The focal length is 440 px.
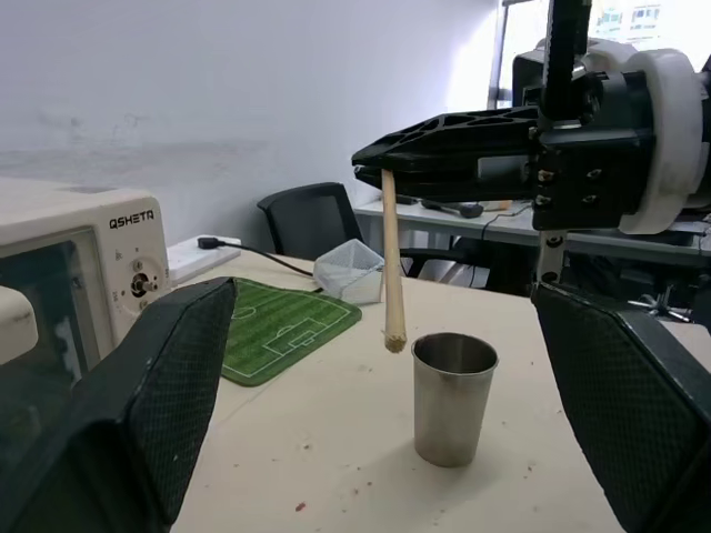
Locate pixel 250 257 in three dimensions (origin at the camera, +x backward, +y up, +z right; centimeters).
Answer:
(-82.3, 2.2, -17.8)

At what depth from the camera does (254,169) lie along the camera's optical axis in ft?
3.286

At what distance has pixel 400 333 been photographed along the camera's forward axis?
0.379ft

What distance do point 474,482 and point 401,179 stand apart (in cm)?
23.2

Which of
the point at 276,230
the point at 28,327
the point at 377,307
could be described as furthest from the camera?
the point at 276,230

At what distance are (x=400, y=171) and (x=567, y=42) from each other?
7.3cm

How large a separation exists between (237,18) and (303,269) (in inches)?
21.07

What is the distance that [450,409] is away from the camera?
0.303m

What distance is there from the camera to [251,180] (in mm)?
1000

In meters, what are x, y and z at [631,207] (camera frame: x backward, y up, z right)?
(-0.153, 0.022, 0.101)

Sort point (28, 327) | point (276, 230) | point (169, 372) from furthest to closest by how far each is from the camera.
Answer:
1. point (276, 230)
2. point (28, 327)
3. point (169, 372)

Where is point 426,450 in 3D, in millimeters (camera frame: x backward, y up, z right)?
(-322, -134, 59)

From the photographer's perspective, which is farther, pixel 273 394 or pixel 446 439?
pixel 273 394

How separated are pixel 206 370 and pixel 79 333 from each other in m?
0.214

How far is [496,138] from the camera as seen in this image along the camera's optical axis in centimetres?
16.5

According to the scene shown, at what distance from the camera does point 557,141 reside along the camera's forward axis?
148mm

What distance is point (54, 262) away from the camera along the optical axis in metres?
0.230

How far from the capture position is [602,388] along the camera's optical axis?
0.075 m

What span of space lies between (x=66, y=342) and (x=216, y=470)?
5.44 inches

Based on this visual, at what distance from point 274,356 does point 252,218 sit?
61.2cm

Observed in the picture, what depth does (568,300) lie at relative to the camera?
8.6cm

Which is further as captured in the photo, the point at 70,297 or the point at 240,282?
the point at 240,282

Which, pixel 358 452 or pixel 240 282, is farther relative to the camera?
pixel 240 282
